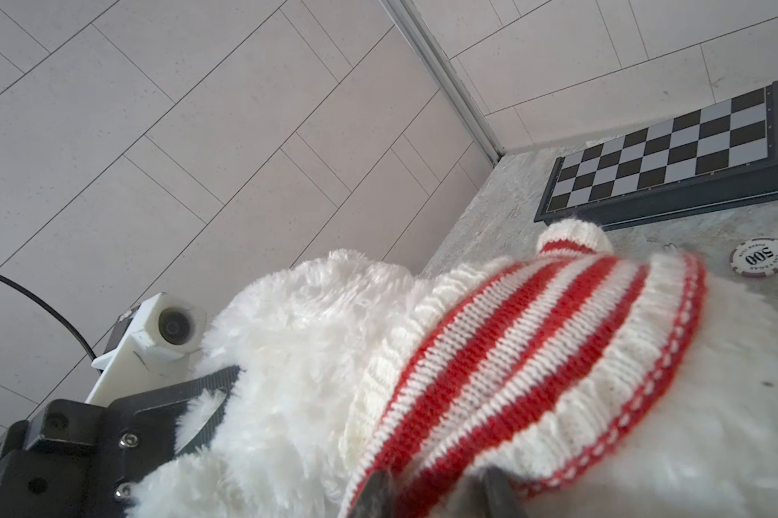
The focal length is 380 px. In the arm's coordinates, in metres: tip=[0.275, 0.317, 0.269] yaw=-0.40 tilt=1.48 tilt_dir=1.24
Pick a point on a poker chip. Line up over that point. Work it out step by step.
Poker chip: pixel (759, 257)
Where the gripper would land: (423, 493)
Gap right in the image ≈ 0.179 m
Gap up in the image ≈ 0.230 m
Image right, in the arm's axes = (cos(yaw), sin(yaw)) = (cos(-0.40), sin(-0.40)) = (0.921, -0.389)
Image up, in the arm's axes = (-sin(yaw), cos(yaw)) = (0.389, 0.921)
Move = gap right × image right + gap up × image up = 0.179 × (0.921, -0.389) + 0.230 × (0.389, 0.921) = (0.254, 0.142) m
Target = tip + move = (0.275, 0.317) + (0.254, 0.142) = (0.529, 0.459) m
Distance to move = √(0.254² + 0.142²) = 0.291 m
Lined up before moving (within 0.02 m)? 0.291 ≥ 0.02, so no
